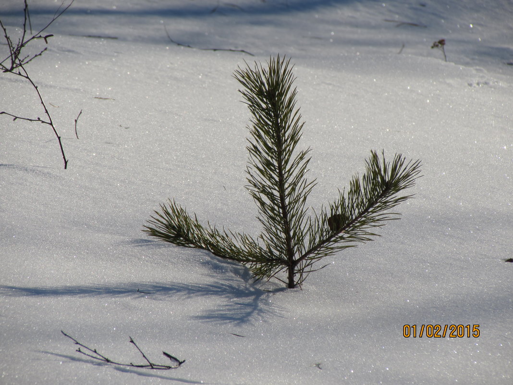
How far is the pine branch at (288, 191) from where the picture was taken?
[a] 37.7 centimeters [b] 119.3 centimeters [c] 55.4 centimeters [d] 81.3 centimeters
[d]
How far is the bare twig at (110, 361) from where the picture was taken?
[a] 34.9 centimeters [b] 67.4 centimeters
[b]
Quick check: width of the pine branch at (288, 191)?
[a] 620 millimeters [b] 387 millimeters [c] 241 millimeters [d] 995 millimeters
[b]
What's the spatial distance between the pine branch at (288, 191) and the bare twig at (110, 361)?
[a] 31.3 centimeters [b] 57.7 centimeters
[a]
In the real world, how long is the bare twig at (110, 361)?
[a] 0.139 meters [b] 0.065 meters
[a]
